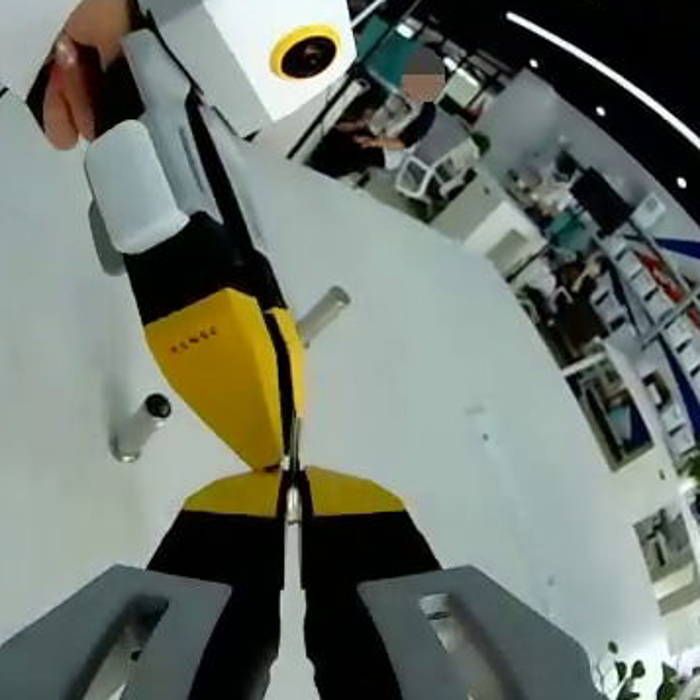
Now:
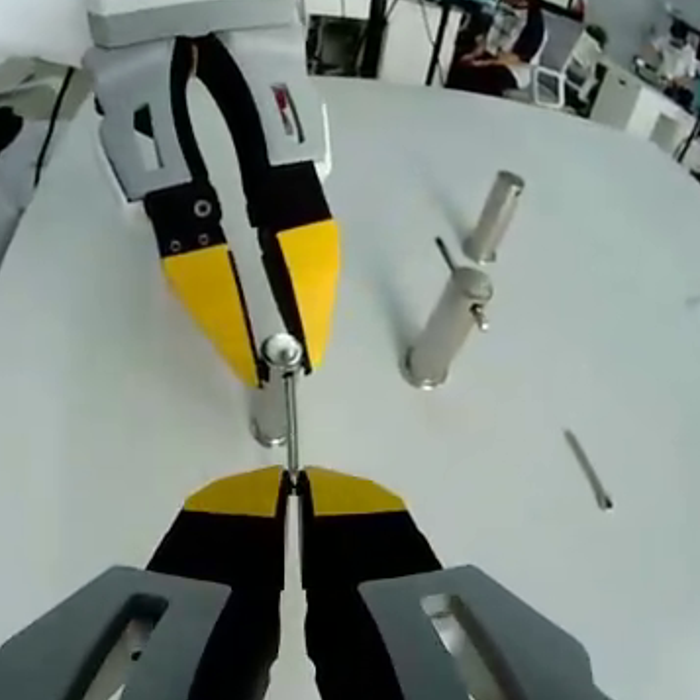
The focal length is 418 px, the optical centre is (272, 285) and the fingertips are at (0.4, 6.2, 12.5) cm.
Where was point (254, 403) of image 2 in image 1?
[120, 423]
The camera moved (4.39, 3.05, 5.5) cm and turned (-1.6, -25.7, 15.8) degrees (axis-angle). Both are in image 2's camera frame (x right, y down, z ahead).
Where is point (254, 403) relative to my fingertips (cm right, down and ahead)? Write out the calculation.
Same point in image 1: (120, 423)
Lens distortion: too large to triangulate
Depth ≈ 17.9 cm
Right of the camera = (x − centre x) × depth ÷ focal length = (254 − 272) × 17.9 ÷ 418 = -0.8 cm
Down from the camera = (y − centre y) × depth ÷ focal length = (403 − 285) × 17.9 ÷ 418 = 5.1 cm
Offset = (right, down, depth) − fingertips = (-0.8, 5.1, 17.9) − (0.4, 6.2, 12.5) = (-1.2, -1.1, 5.4) cm
Between the fingers? no
